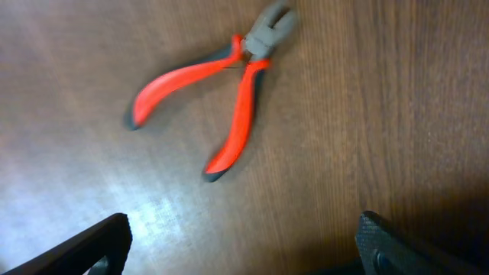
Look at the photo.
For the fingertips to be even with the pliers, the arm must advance 6.4 cm.
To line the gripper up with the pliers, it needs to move 0.5 cm right.
